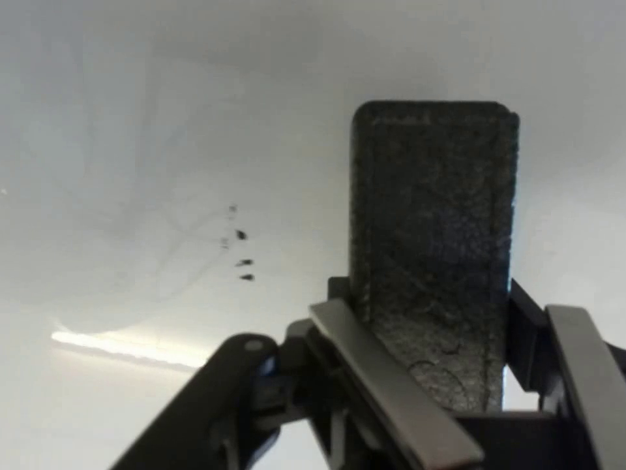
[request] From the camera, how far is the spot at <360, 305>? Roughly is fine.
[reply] 14 centimeters
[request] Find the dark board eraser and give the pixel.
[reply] <431, 189>
